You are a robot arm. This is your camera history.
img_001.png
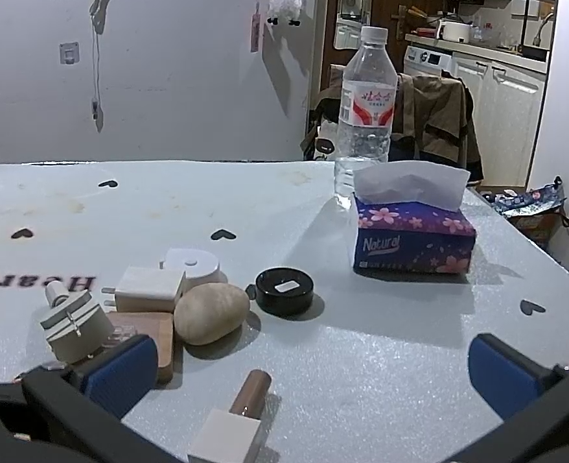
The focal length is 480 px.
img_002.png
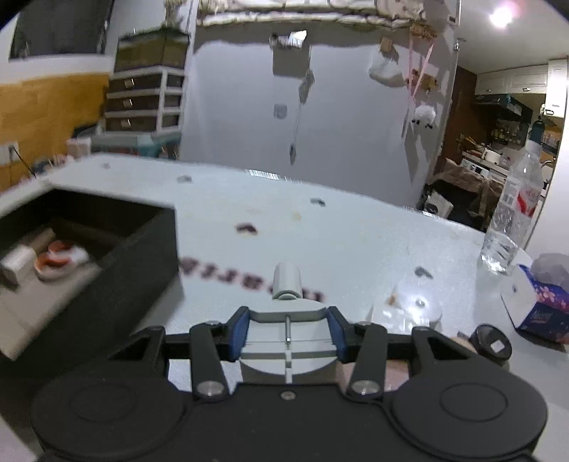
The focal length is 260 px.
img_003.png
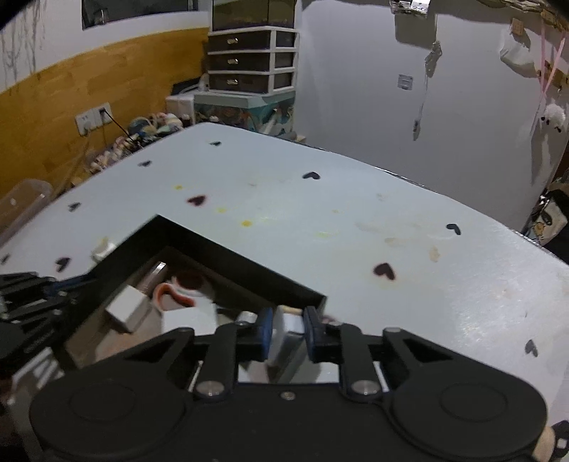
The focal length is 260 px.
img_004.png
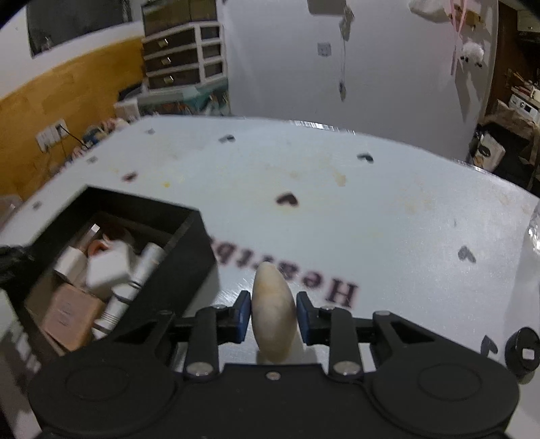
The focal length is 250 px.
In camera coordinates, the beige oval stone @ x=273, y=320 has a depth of one hundred nineteen millimetres.
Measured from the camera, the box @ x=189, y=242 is one hundred ninety-three millimetres away.
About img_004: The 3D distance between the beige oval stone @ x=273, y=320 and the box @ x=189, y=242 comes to one hundred seven millimetres.
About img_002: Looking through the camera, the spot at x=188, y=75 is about nine hundred seventy millimetres away.
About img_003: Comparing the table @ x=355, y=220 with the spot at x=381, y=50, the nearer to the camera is the table @ x=355, y=220.
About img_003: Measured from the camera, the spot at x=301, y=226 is three hundred fifty-four millimetres away.
